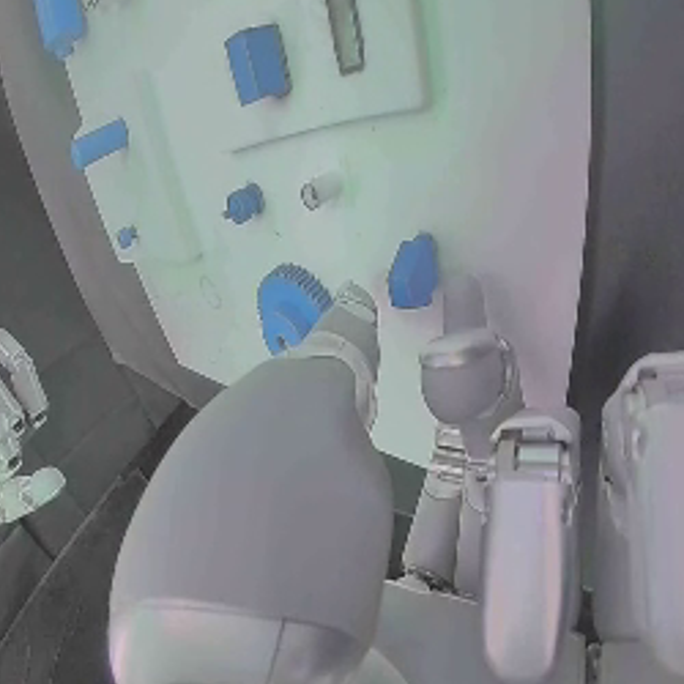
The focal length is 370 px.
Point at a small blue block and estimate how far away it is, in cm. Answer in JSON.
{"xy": [258, 58], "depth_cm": 11.2}
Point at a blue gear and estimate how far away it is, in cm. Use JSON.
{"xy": [288, 302], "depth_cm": 18.5}
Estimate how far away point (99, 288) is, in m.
0.413
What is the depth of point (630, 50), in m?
0.078
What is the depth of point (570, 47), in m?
0.082
